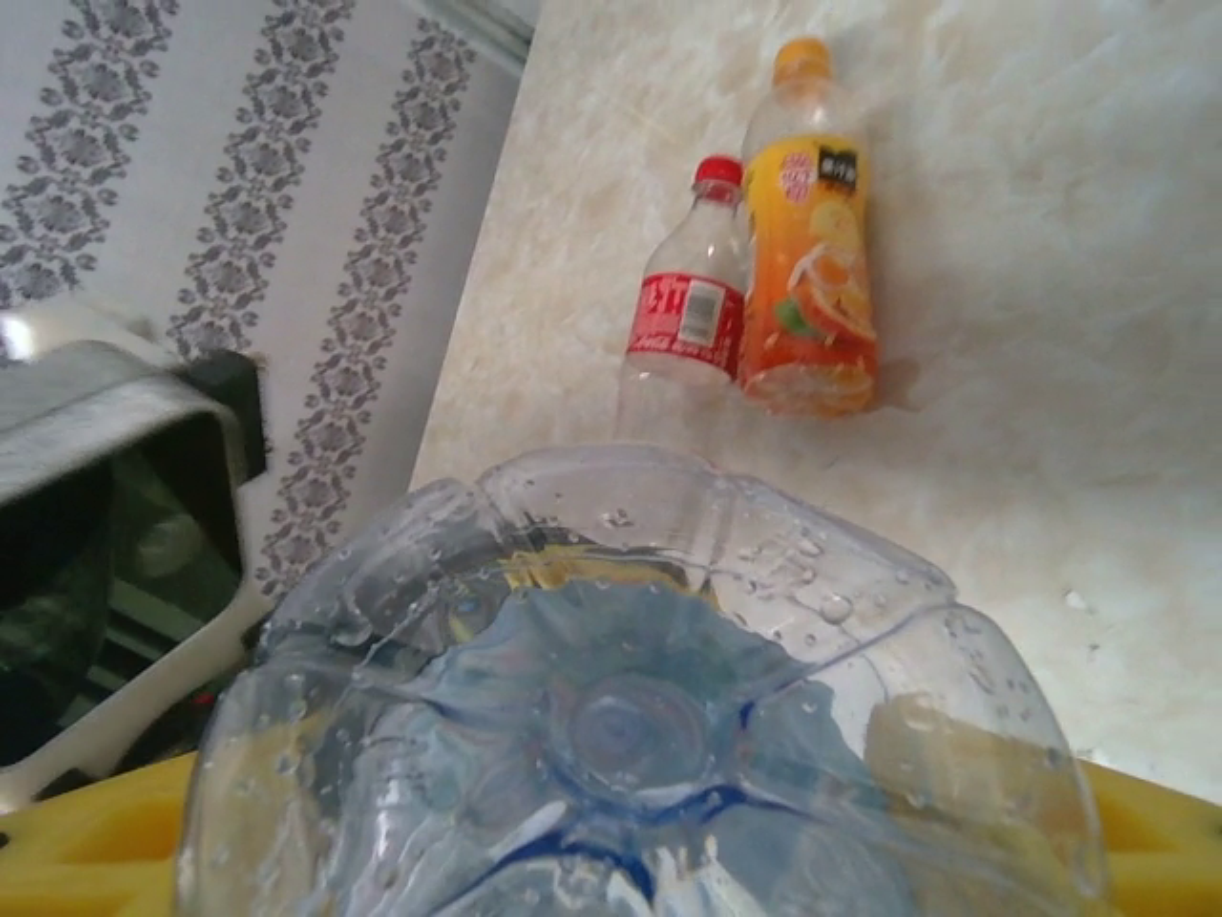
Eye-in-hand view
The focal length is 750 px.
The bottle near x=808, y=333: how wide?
5.3 centimeters
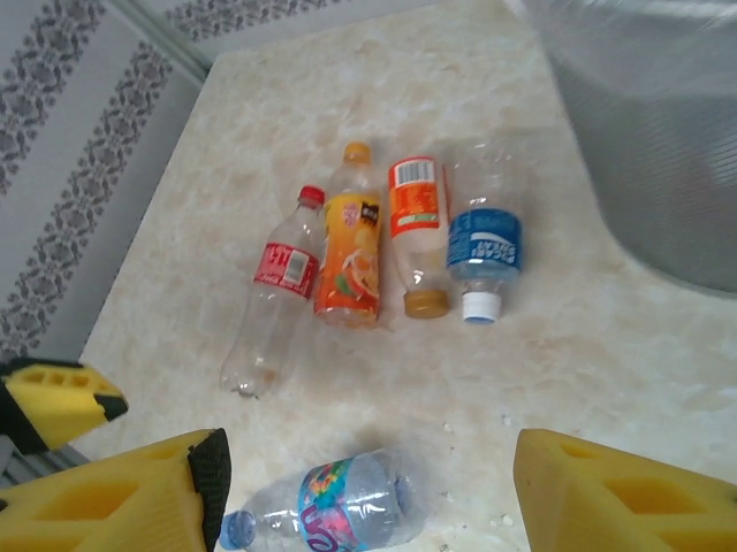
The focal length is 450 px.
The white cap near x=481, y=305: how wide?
2.9 centimeters
